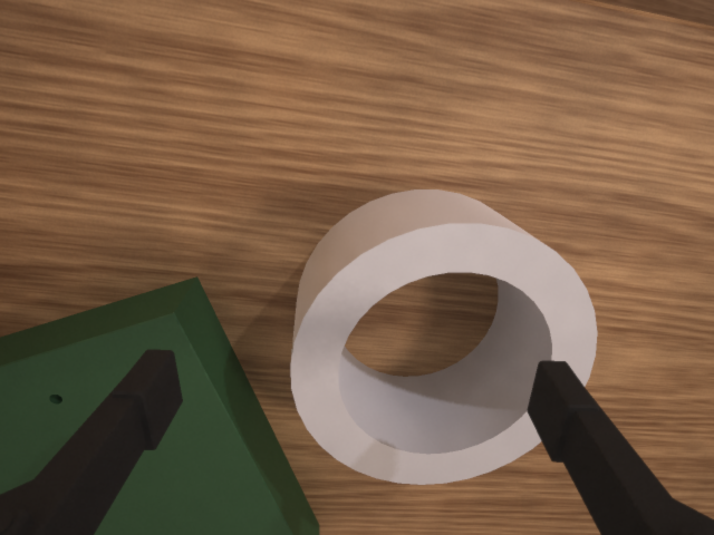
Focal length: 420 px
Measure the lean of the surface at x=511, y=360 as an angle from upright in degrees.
0°.
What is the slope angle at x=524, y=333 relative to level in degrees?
90°.
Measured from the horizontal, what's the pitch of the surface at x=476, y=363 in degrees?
90°.
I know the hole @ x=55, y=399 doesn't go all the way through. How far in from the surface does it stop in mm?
4 mm.
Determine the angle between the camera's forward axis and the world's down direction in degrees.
23°.
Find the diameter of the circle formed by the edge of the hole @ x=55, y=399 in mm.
4 mm.
